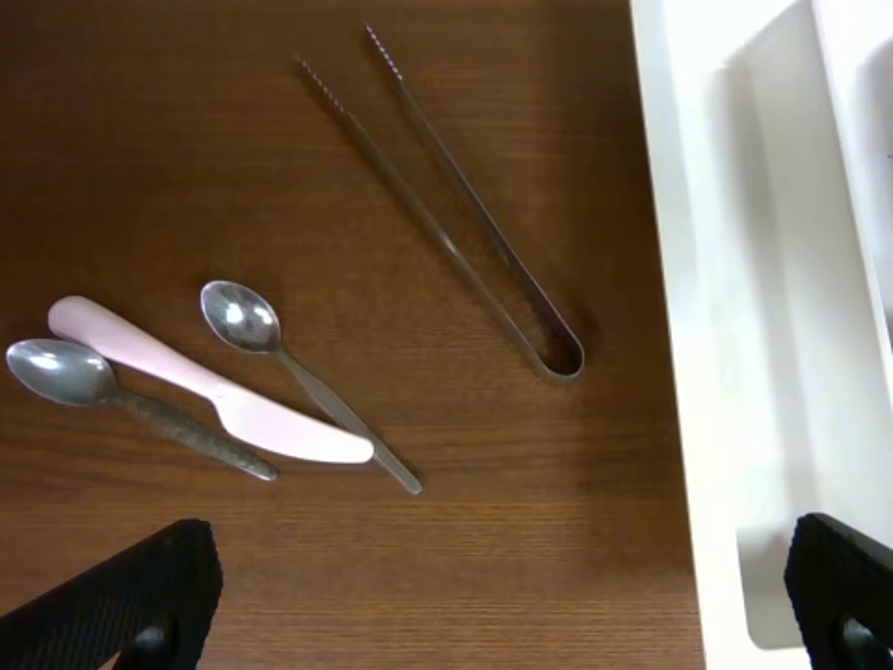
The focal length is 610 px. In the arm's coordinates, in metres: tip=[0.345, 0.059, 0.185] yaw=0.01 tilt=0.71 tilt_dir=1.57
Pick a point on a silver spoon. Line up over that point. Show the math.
Silver spoon: pixel (56, 365)
Where the gripper would land: (500, 511)
Error right in the image ≈ -0.205 m
Error up in the image ≈ 0.061 m
Image right, in the arm's axes = (cos(yaw), sin(yaw)) = (cos(0.01), sin(0.01)) = (1.000, 0.010)
Image up, in the arm's axes = (-sin(yaw), cos(yaw)) = (-0.010, 1.000)
Move = error right * image right + error up * image up = -0.205 * (1.000, 0.010) + 0.061 * (-0.010, 1.000) = (-0.206, 0.059) m
Target = tip + move = (0.345, 0.059) + (-0.206, 0.059) = (0.139, 0.118) m
Distance to move = sqrt((-0.206)^2 + 0.059^2) = 0.214 m
Lined up to begin with (within 0.02 m)? 0.214 >= 0.02, so no
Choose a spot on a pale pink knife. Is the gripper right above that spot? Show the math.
Pale pink knife: pixel (259, 421)
Where the gripper would land: (500, 511)
Error right in the image ≈ -0.116 m
Error up in the image ≈ 0.039 m
Image right, in the arm's axes = (cos(yaw), sin(yaw)) = (cos(0.01), sin(0.01)) = (1.000, 0.010)
Image up, in the arm's axes = (-sin(yaw), cos(yaw)) = (-0.010, 1.000)
Move = error right * image right + error up * image up = -0.116 * (1.000, 0.010) + 0.039 * (-0.010, 1.000) = (-0.116, 0.038) m
Target = tip + move = (0.345, 0.059) + (-0.116, 0.038) = (0.229, 0.097) m
Distance to move = sqrt((-0.116)^2 + 0.038^2) = 0.122 m
Lined up (within 0.02 m)? 0.122 >= 0.02, so no
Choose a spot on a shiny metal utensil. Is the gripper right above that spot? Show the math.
Shiny metal utensil: pixel (562, 371)
Where the gripper would land: (500, 511)
Error right in the image ≈ 0.030 m
Error up in the image ≈ 0.067 m
Image right, in the arm's axes = (cos(yaw), sin(yaw)) = (cos(0.01), sin(0.01)) = (1.000, 0.010)
Image up, in the arm's axes = (-sin(yaw), cos(yaw)) = (-0.010, 1.000)
Move = error right * image right + error up * image up = 0.030 * (1.000, 0.010) + 0.067 * (-0.010, 1.000) = (0.029, 0.067) m
Target = tip + move = (0.345, 0.059) + (0.029, 0.067) = (0.374, 0.126) m
Distance to move = sqrt(0.029^2 + 0.067^2) = 0.073 m
Lined up (within 0.02 m)? 0.073 >= 0.02, so no
